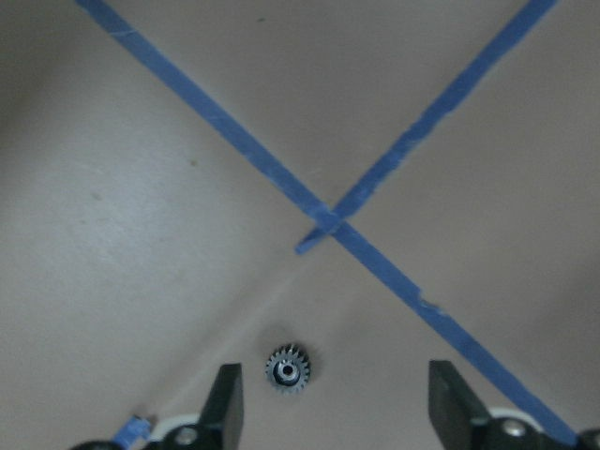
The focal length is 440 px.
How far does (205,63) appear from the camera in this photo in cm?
21.9

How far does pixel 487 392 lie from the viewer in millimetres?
224

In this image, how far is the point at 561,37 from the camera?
211 mm

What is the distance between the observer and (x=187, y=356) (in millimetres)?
231

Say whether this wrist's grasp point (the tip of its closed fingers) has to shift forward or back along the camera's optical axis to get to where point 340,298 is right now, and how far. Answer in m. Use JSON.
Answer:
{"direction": "forward", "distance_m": 0.065}

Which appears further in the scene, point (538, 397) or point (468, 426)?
point (538, 397)

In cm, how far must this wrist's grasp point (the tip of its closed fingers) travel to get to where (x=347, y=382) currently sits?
7.3

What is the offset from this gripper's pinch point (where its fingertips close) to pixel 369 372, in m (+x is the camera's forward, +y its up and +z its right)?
(0.067, -0.019, 0.024)

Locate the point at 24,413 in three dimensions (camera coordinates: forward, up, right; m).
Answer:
(0.236, -0.103, -0.151)

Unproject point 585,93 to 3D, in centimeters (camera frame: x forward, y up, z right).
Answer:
(21.2, 6.5, 13.9)

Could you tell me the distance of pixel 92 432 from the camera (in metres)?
0.23

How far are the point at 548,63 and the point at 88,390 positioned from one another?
0.952ft

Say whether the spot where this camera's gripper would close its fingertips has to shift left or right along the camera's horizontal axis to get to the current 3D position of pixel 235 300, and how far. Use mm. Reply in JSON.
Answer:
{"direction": "left", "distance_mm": 46}

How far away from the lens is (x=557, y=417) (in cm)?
22.5

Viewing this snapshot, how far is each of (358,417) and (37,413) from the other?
0.570 feet

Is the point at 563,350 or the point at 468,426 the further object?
the point at 563,350

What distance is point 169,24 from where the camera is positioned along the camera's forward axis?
0.22m

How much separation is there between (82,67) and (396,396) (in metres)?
0.23

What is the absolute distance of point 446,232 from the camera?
220 mm

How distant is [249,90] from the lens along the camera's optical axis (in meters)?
0.22

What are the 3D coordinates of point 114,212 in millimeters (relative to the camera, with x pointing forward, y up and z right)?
(227, 7, -97)

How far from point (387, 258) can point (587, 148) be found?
0.367 ft

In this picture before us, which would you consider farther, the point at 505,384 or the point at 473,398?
the point at 505,384

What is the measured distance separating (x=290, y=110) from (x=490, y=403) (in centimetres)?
18.2

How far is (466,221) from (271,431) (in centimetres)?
15.0
